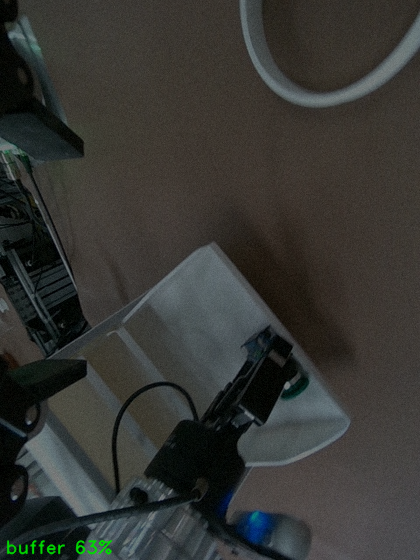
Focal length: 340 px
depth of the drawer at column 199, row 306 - 0.461 m
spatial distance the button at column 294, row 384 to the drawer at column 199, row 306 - 0.161 m
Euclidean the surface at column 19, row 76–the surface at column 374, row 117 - 0.291 m
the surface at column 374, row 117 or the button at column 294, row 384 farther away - the button at column 294, row 384
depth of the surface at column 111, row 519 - 0.244 m
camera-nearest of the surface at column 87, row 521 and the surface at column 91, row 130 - the surface at column 87, row 521
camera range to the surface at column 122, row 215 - 0.598 m
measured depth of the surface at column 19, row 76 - 0.101 m
